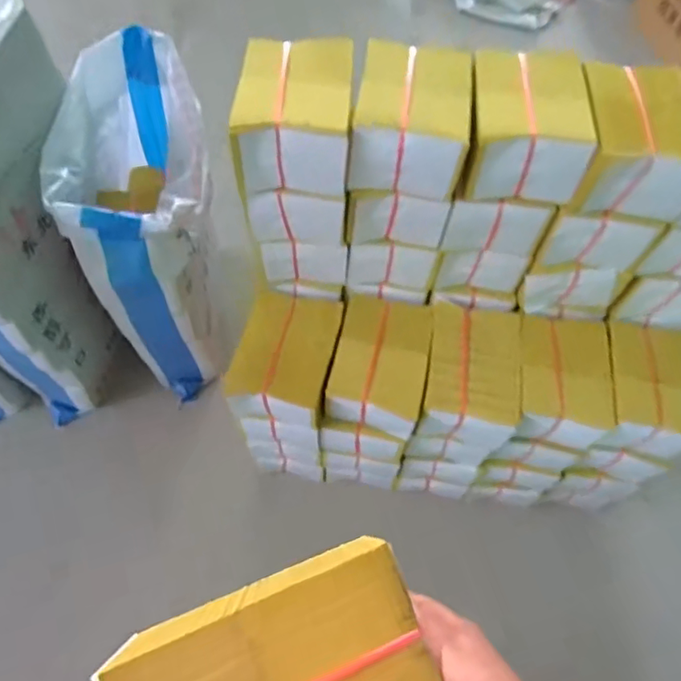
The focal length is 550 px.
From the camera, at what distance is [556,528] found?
1.313 meters

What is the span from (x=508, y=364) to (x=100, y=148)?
33.44 inches

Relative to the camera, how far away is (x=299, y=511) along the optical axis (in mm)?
1301

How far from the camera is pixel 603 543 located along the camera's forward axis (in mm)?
1317

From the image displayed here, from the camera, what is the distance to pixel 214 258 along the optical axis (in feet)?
4.571

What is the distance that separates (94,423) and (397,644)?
3.544 ft

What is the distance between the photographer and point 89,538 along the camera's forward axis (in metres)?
1.280

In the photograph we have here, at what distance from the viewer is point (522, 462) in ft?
3.523

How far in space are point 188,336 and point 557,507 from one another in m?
0.941

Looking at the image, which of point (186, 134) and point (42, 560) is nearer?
point (186, 134)

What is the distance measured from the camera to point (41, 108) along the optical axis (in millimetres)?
918

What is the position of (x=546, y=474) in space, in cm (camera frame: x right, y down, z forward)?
(41.4, 26.9, 111.0)

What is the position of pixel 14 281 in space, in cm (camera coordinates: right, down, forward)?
(-56.0, -10.1, 94.8)

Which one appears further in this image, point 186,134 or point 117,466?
point 117,466

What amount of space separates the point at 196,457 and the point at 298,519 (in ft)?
0.926

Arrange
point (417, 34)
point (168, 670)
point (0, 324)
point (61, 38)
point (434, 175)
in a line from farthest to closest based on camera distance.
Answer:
point (417, 34) → point (61, 38) → point (0, 324) → point (434, 175) → point (168, 670)

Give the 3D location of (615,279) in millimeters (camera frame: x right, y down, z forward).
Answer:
(468, -104, 939)

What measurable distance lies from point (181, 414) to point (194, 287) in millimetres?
325

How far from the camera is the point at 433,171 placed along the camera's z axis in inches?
31.37

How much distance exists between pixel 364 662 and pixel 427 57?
0.793m

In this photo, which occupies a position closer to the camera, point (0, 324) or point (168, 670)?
point (168, 670)

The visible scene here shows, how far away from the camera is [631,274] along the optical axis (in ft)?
2.997

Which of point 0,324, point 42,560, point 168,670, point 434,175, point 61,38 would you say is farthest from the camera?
point 61,38
